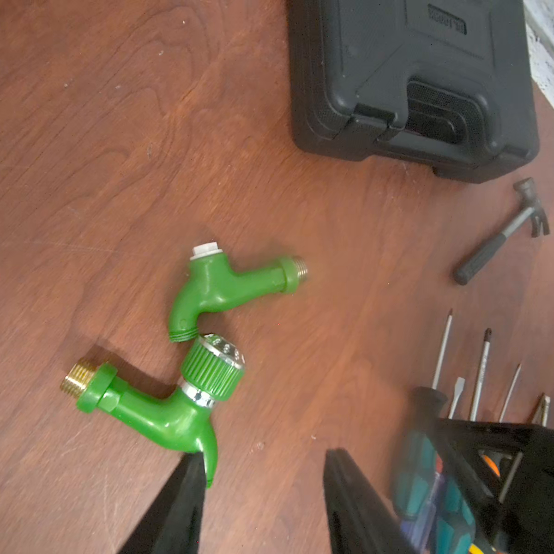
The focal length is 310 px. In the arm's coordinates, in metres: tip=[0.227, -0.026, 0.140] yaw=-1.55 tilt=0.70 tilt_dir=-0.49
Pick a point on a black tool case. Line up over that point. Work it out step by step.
Black tool case: at (406, 72)
Going straight down, the gripper lands at: (206, 388)
Error right in the picture ≈ 0.138 m
Error up in the picture ≈ 0.212 m
Picture right, in the arm's axes = (cos(yaw), sin(yaw)) = (cos(-1.55), sin(-1.55)) = (0.021, -1.000)
Picture up, in the arm's axes = (-sin(yaw), cos(yaw)) = (1.000, 0.021)
Move = error right × picture right + error up × picture up = 0.138 × (0.021, -1.000) + 0.212 × (1.000, 0.021) = (0.215, -0.134) m
New position = tip + move = (0.227, -0.026) + (0.215, -0.134) = (0.442, -0.160) m
Length of the move = √(0.215² + (-0.134)²) = 0.253 m
Lined up to begin with (within 0.02 m)? 0.253 ≥ 0.02, so no
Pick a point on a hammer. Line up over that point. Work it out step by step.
Hammer: at (503, 235)
Going straight down, the gripper lands at: (206, 388)
Error right in the picture ≈ 0.329 m
Error up in the picture ≈ 0.126 m
Picture right, in the arm's axes = (cos(yaw), sin(yaw)) = (cos(-1.55), sin(-1.55)) = (0.021, -1.000)
Picture up, in the arm's axes = (-sin(yaw), cos(yaw)) = (1.000, 0.021)
Move = error right × picture right + error up × picture up = 0.329 × (0.021, -1.000) + 0.126 × (1.000, 0.021) = (0.133, -0.326) m
New position = tip + move = (0.227, -0.026) + (0.133, -0.326) = (0.360, -0.352) m
Length of the move = √(0.133² + (-0.326)²) = 0.352 m
Lined up to begin with (within 0.02 m)? 0.352 ≥ 0.02, so no
